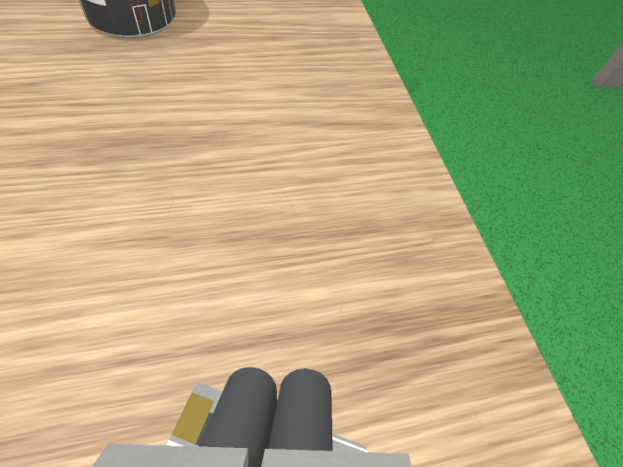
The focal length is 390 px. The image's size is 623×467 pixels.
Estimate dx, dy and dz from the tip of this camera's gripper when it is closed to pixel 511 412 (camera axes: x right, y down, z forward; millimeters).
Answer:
(107, 53, 106)

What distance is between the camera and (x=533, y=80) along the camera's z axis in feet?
5.95

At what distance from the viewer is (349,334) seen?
207 millimetres

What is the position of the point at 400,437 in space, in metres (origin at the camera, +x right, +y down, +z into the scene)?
(0.042, 0.096, 0.182)

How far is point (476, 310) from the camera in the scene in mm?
222

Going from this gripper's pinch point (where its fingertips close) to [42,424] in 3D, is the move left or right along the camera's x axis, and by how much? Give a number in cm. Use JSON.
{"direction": "left", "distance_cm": 11.1}

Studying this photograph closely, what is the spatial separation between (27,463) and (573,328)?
1338 millimetres

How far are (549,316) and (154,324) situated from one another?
1.26 metres

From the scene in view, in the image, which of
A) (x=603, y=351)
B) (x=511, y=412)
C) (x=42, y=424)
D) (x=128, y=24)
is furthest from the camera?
(x=603, y=351)

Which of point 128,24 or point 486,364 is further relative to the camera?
point 128,24

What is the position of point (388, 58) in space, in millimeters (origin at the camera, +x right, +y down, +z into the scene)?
(69, -157, 348)

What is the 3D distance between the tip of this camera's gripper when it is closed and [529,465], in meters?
0.16

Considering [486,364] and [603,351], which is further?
[603,351]

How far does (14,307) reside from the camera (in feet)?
0.64

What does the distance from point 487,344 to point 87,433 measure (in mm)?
201

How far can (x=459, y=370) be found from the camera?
202 millimetres

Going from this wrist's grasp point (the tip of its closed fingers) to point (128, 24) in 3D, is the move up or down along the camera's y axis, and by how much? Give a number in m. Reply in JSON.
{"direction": "up", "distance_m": 0.205}

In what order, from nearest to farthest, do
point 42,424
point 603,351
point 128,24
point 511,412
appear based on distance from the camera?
point 42,424 → point 511,412 → point 128,24 → point 603,351

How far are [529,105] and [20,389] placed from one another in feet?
6.52

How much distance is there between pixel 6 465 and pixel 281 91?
27.6 cm

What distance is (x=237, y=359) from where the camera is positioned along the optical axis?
0.19m

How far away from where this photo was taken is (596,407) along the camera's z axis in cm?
102.4

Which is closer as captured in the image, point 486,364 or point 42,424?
point 42,424

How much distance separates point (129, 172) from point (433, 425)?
0.23 m

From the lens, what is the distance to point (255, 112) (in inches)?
11.48

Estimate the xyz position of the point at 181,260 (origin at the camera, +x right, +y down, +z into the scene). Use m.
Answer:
(-0.074, 0.015, 0.219)

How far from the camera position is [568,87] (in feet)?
5.95
